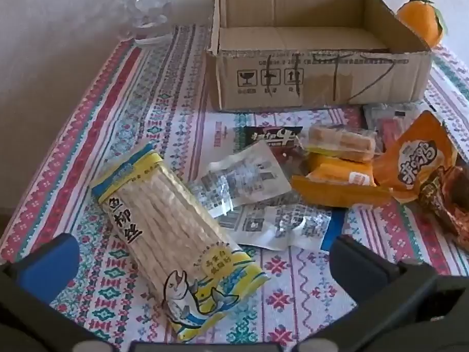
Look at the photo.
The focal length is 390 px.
Horizontally in the image, the cardboard box located at (x=271, y=64) is, relative to the fish snack packet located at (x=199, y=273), to the right.
In terms of distance from the viewer, the cardboard box located at (x=271, y=64) is, compared with the fish snack packet, farther.
The vertical direction in the picture that takes the cardboard box located at (x=271, y=64) to the fish snack packet is down.
